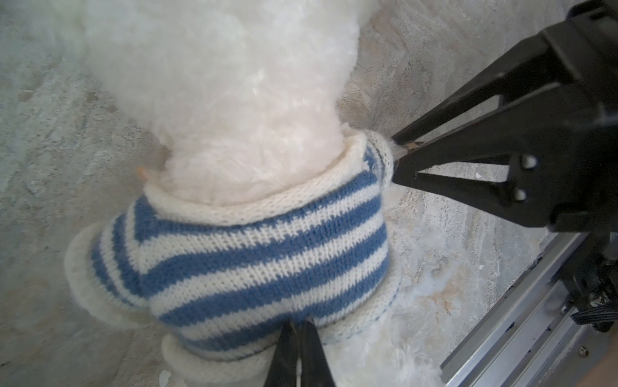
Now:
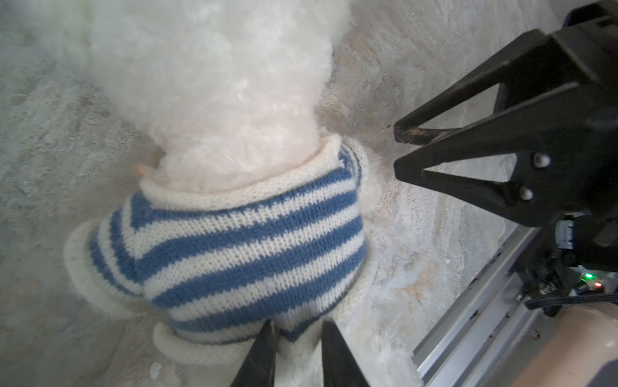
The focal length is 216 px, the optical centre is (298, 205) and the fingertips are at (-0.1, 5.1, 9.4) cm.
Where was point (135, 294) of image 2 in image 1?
[141, 307]
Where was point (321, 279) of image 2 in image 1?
[334, 300]
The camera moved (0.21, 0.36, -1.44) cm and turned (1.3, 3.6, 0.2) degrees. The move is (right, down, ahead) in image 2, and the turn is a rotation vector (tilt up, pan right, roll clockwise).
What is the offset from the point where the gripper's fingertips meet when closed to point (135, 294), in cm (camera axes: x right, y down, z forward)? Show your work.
Same point in image 1: (141, 307)
Lens distortion: small
Corrected for the turn = (141, 307) rotated by (-1.3, -3.6, -0.2) degrees = (118, 319)
Disparity in y = 319 - 294 = 25 px
Pixels from centre = 319 - 205 = 114 px
Depth = (focal length × move down - pixels from centre × move ahead) / disparity = (216 × 0.36 - 114 × (-1.44)) / 25 = (77.76 - (-164.16)) / 25 = 241.92 / 25 = 9.7 cm
Right of the camera ≈ -7.3 cm
Down from the camera ≈ 3.7 cm
From the fingertips = (right, down, depth) - fingertips = (-7.3, 3.7, 9.7) - (-0.1, 5.1, 9.4) = (-7.2, -1.4, 0.3) cm
Is that point where the fingertips would close? no
